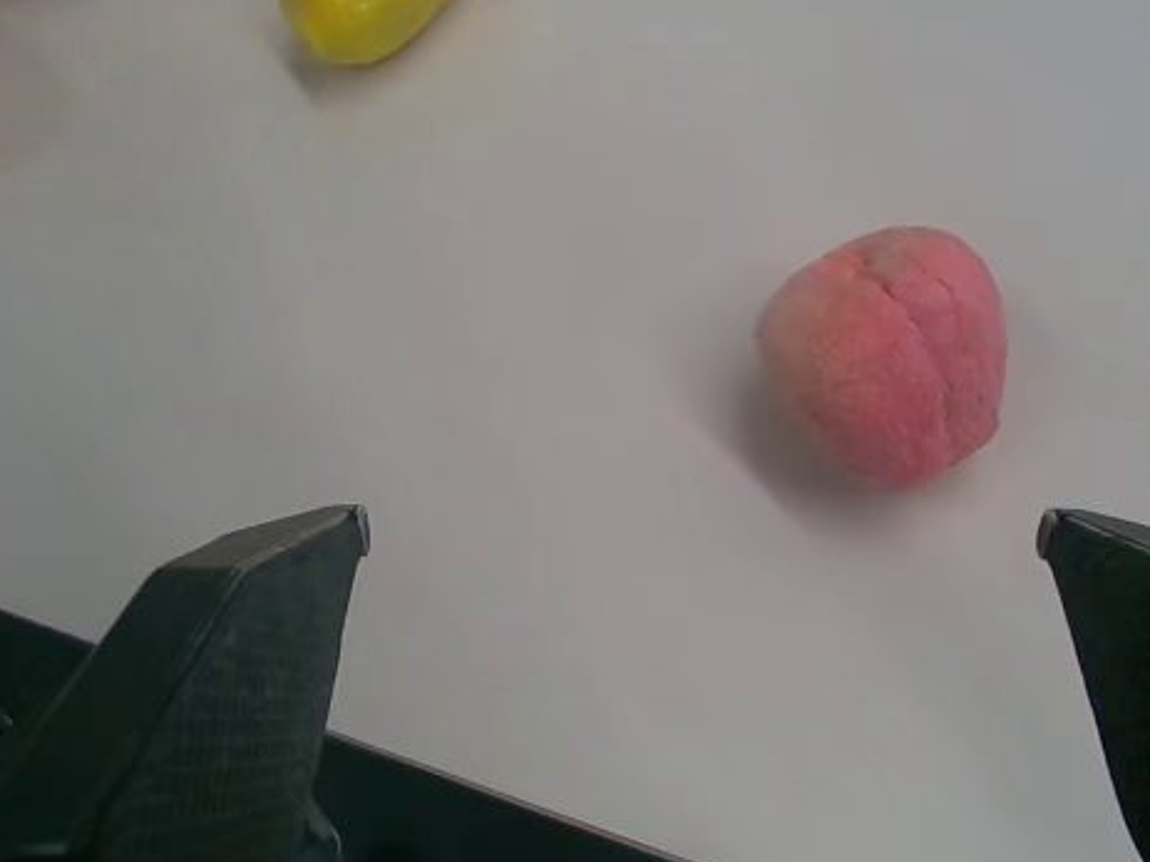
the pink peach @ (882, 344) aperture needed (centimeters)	5.8
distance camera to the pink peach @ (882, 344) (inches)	9.1
